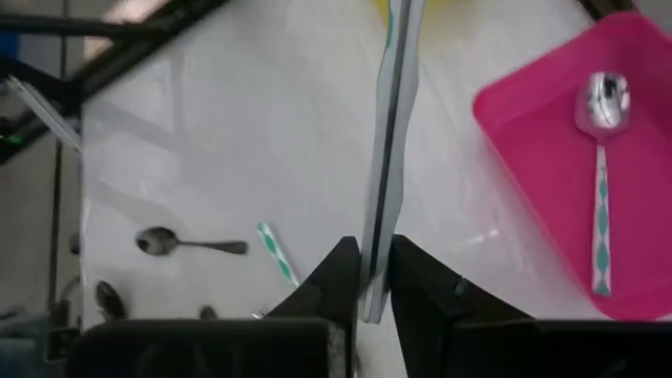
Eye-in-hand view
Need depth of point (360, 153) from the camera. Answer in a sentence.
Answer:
The camera sees point (360, 153) at a depth of 372 mm.
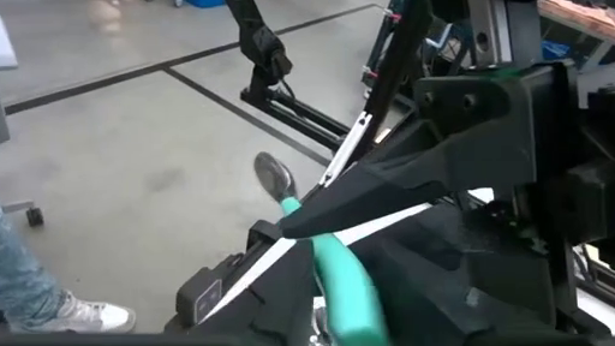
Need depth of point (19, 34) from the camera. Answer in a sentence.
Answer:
The camera sees point (19, 34) at a depth of 2358 mm.
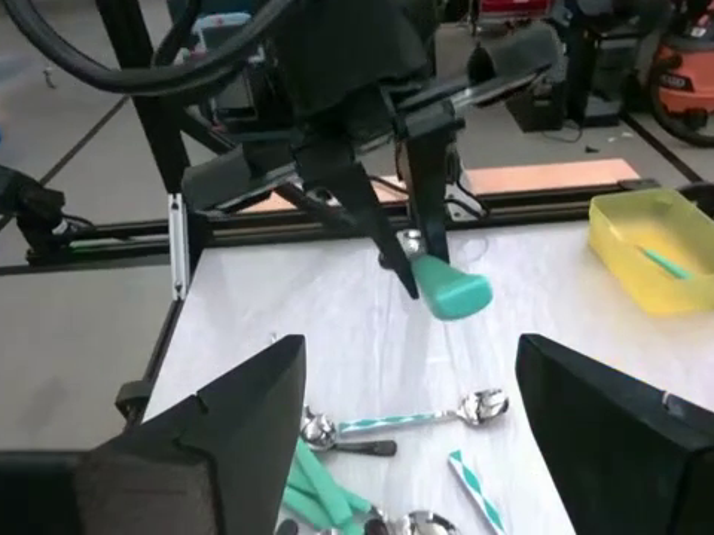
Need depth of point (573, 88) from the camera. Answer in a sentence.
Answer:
The camera sees point (573, 88) at a depth of 2796 mm.
